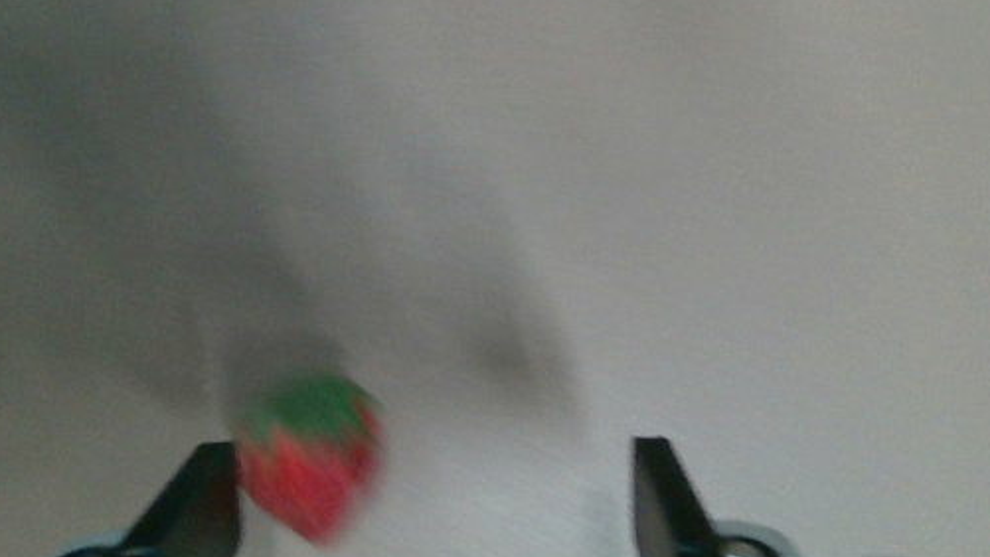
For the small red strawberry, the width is 3 cm.
